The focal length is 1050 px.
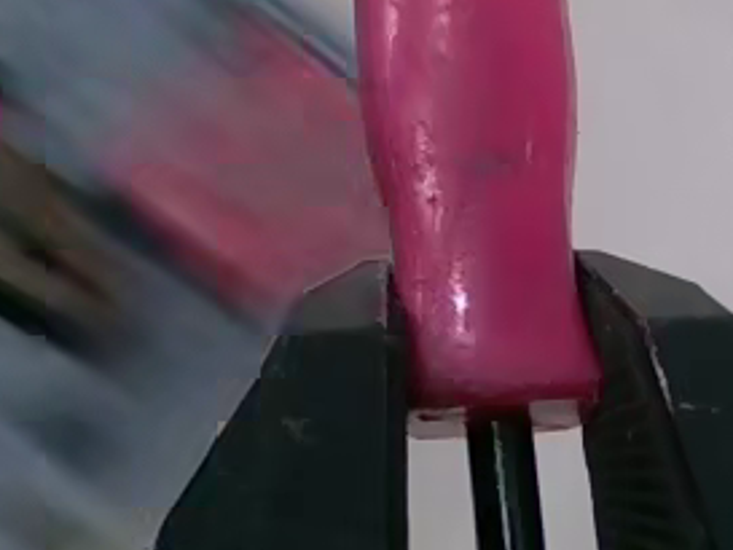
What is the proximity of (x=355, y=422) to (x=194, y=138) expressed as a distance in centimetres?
17.0

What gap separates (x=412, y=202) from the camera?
0.094 metres

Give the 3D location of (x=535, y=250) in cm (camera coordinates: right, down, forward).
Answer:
(1.5, -0.2, 9.2)

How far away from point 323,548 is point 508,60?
0.167 feet

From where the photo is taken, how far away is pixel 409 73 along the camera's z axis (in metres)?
0.096

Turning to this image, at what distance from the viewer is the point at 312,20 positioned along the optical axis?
0.256 metres

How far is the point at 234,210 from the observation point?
8.64 inches

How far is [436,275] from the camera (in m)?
0.092

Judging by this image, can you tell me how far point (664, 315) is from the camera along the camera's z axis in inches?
3.15

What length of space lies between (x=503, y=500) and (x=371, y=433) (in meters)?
0.025

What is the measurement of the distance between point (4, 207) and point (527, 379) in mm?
155

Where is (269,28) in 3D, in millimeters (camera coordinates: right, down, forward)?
(-24, -60, 254)

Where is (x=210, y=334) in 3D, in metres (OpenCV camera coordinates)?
(-0.031, 0.011, 0.213)

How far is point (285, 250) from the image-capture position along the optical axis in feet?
0.705

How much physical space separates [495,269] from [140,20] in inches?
7.31

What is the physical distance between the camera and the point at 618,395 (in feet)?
0.268

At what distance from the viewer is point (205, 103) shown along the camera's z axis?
0.782ft
